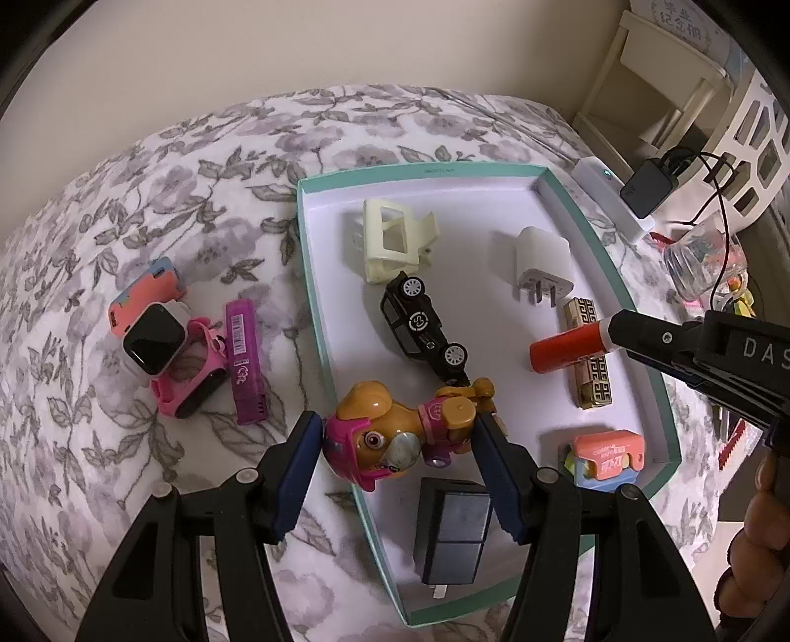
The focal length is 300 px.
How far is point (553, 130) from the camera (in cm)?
33.0
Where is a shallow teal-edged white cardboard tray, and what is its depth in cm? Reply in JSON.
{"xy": [316, 302], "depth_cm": 16.6}
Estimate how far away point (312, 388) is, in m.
0.176
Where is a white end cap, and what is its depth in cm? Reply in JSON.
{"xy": [607, 333], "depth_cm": 13.1}
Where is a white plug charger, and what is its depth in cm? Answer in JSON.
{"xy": [541, 261], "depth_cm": 18.8}
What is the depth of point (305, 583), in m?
0.131
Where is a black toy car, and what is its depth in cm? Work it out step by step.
Position in the image: (423, 325)
Endpoints: (401, 349), (441, 324)
Size in the image = sqrt((441 - 401)^2 + (349 - 324)^2) = 47 px
True size ≈ 2.5 cm
Depth = focal length * true size / size in the image = 300 * 2.5 / 47 = 16.0 cm
